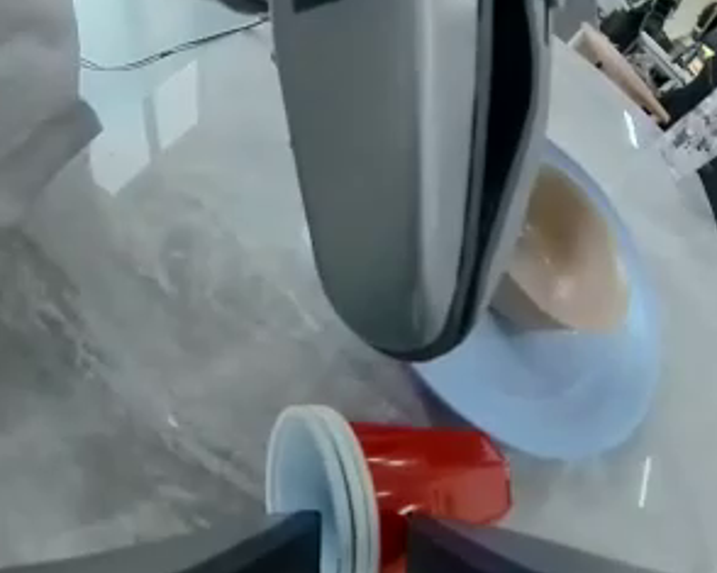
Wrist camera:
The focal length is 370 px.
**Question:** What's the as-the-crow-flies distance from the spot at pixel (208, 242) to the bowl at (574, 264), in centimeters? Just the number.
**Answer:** 22.2

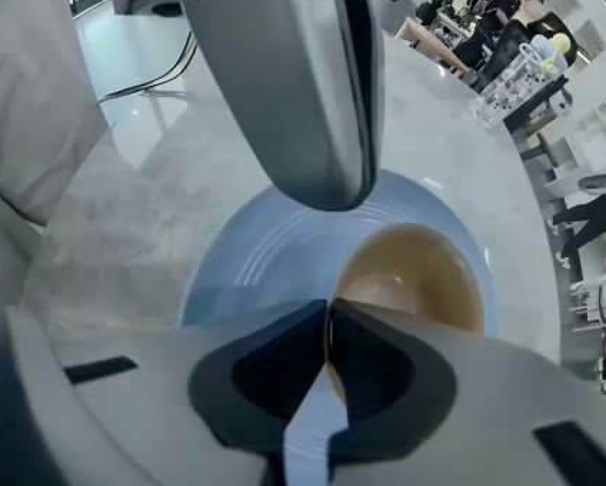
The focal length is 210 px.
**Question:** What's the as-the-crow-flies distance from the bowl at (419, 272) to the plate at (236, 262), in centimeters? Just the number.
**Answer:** 12.7

